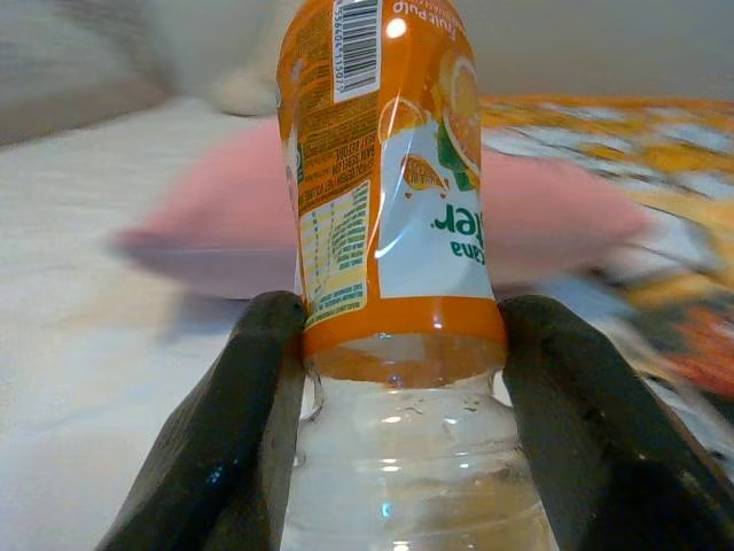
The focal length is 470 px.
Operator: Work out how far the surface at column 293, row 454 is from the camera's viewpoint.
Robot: Around 8.7 cm
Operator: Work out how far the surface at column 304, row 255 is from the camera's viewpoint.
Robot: Around 10.0 cm
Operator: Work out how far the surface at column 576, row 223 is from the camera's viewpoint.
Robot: Around 32.8 cm
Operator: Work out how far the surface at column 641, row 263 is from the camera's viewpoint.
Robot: Around 39.8 cm
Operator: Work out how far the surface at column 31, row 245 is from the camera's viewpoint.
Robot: Around 50.7 cm
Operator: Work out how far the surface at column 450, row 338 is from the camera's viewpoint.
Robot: Around 8.2 cm
